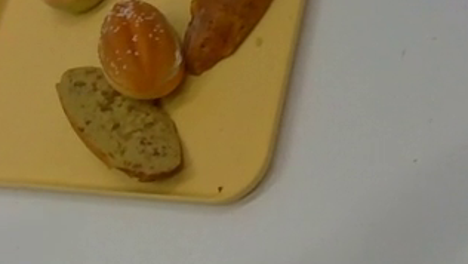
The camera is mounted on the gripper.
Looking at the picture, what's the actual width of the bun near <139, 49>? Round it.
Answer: 5 cm
